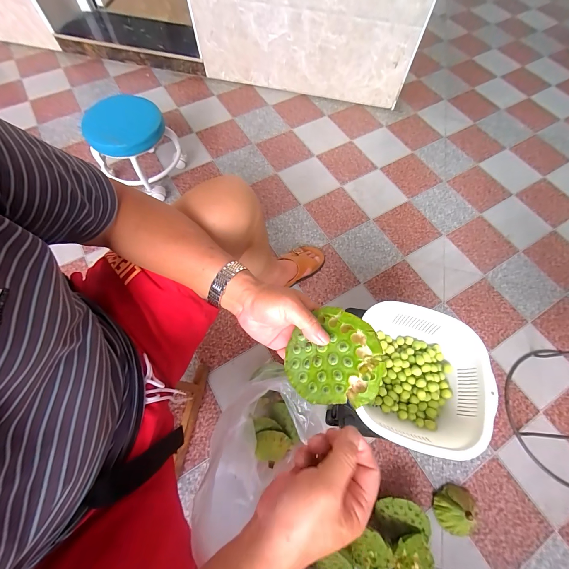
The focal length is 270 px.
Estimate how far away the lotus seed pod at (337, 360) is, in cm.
32.6
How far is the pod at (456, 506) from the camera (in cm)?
64.1
